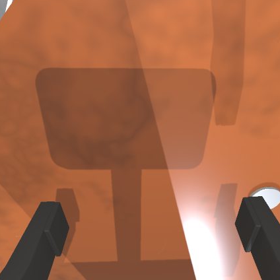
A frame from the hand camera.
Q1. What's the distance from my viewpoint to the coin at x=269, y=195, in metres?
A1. 0.134 metres from the camera.

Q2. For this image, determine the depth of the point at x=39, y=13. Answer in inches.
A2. The point at x=39, y=13 sits about 3.3 inches away.

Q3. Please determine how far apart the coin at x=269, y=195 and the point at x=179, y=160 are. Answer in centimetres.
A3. Around 6.1 centimetres, point to point.

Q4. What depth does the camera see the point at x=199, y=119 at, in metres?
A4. It's roughly 0.108 metres from the lens.

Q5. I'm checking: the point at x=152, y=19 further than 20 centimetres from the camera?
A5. No

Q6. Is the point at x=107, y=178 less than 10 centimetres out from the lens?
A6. No

